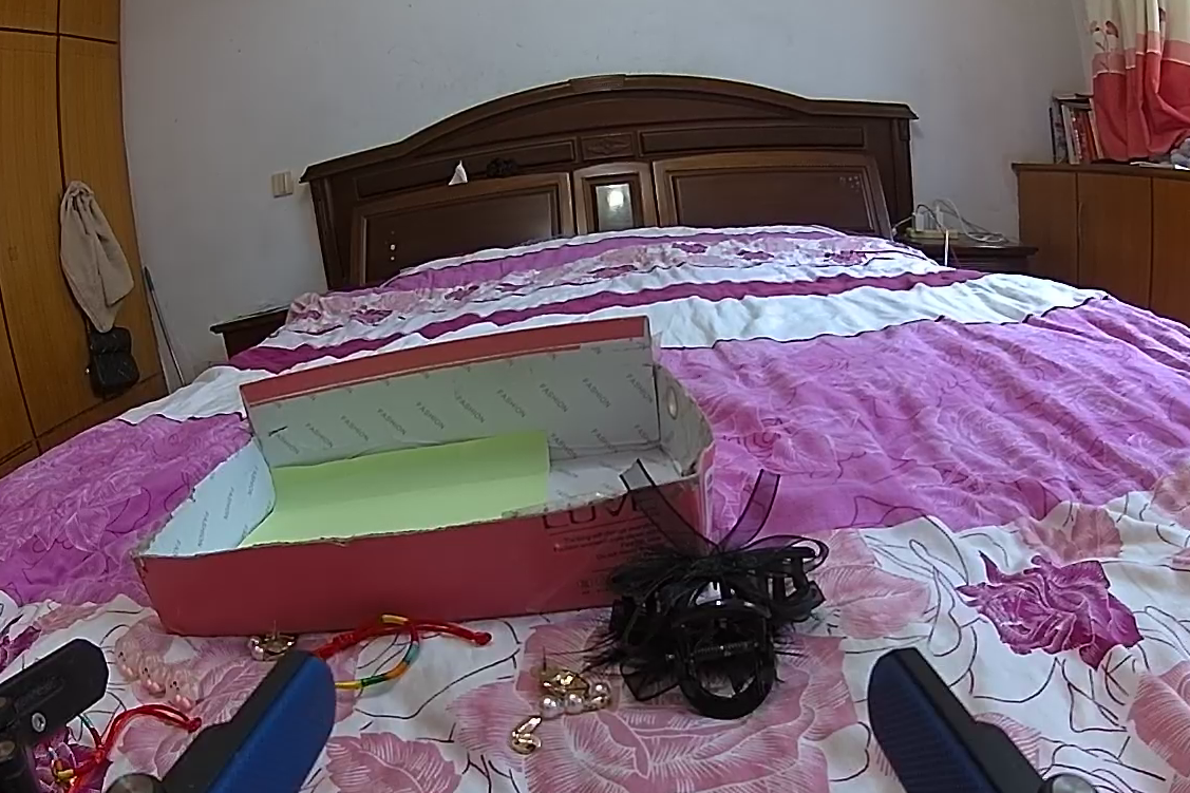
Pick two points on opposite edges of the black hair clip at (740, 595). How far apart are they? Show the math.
True span ~ 7.3 cm
Edge pixels: (620, 565), (812, 614)
Span in the image = sqrt((812 - 620)**2 + (614 - 565)**2) = 198 px
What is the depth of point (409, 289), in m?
1.532
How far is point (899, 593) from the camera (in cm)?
23.2
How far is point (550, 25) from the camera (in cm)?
175.9
